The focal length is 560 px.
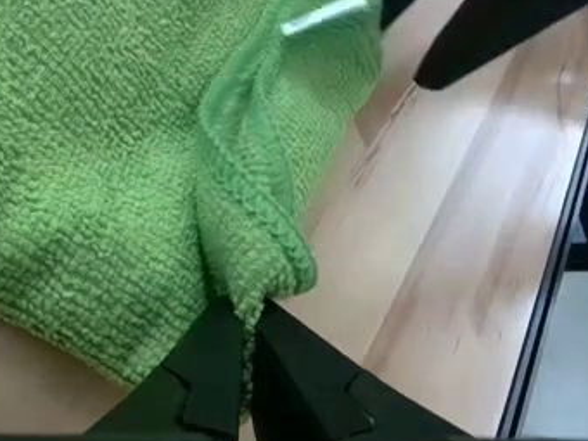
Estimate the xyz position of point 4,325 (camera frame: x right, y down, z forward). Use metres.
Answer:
(-0.049, 0.018, 0.089)

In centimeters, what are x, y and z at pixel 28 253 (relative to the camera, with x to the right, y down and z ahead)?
(-4.4, 0.5, 8.6)

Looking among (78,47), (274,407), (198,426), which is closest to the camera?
(198,426)

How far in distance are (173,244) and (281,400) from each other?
41mm

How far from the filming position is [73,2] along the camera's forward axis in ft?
0.331

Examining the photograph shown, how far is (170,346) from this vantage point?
0.343 feet

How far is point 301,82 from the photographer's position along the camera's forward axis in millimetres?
145

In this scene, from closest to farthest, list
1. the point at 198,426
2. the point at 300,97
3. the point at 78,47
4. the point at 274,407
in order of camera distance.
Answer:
the point at 198,426 < the point at 274,407 < the point at 78,47 < the point at 300,97

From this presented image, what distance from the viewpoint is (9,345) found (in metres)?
0.089

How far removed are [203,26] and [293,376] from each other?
85mm

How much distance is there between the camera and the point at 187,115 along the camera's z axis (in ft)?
0.399

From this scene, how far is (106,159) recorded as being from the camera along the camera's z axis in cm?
10.4

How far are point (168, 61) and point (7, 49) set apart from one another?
36mm

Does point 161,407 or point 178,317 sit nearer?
point 161,407

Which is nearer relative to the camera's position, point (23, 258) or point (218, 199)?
point (23, 258)

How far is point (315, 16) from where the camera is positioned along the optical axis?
150 millimetres

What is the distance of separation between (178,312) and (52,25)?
0.192 ft

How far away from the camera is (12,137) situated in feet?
0.292

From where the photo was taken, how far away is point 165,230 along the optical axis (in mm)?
107

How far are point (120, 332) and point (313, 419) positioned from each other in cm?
4.6

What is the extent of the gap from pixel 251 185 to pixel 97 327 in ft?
0.140

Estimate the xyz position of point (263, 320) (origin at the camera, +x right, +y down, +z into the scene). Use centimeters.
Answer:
(-0.5, 1.7, 9.4)
